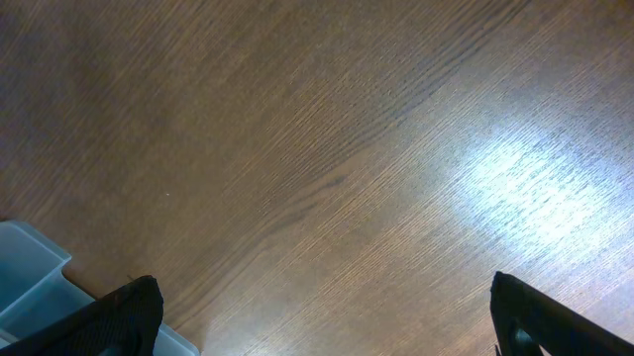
[request] Range to the spot at column 275, row 262? Answer in a sentence.
[reply] It's 32.0 centimetres away.
[request] Distance of the spot at column 36, row 261 from the lens? Tell me briefly.
[reply] 30.8 centimetres, roughly.
[request] What distance separates the spot at column 368, row 334 from the camera? Answer in a sentence.
[reply] That's 34.3 centimetres.
[request] Depth of the spot at column 511, row 215 from the viewer? Tell me briefly.
[reply] Approximately 30.8 centimetres.
[request] quick check: the spot at column 92, row 62 or the spot at column 283, row 323 closer to cam? Answer in a sentence.
[reply] The spot at column 92, row 62 is closer.
[request] From this vantage point, how far off is the spot at column 514, row 171? Tell me briefly.
[reply] Depth: 29.7 centimetres.
